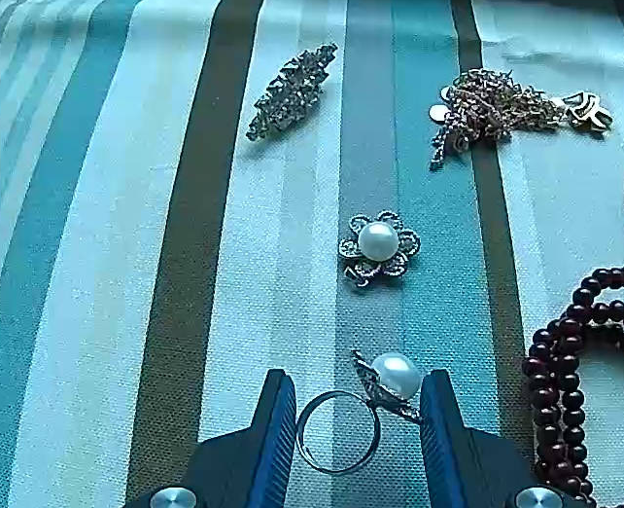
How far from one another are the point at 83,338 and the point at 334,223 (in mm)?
77

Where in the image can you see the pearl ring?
(359, 416)

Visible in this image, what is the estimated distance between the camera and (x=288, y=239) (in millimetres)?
166

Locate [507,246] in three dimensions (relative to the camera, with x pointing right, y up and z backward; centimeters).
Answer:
(5.5, 0.2, -16.3)

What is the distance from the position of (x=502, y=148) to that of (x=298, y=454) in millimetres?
112

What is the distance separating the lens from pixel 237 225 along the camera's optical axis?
0.554ft

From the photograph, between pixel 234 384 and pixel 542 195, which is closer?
pixel 234 384

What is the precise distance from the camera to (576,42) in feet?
0.675

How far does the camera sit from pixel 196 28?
8.28 inches

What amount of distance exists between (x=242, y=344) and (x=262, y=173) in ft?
0.178

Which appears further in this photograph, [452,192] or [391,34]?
[391,34]

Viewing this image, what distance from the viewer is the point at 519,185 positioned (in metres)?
0.173

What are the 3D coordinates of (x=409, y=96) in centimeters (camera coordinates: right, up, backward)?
(3.2, 5.2, -19.2)

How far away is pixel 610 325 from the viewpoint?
14.6 cm

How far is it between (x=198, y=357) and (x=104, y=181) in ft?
0.219

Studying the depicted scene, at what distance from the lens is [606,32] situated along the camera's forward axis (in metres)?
0.210

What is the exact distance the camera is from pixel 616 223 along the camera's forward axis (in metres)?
0.166

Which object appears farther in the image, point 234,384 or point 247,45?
point 247,45
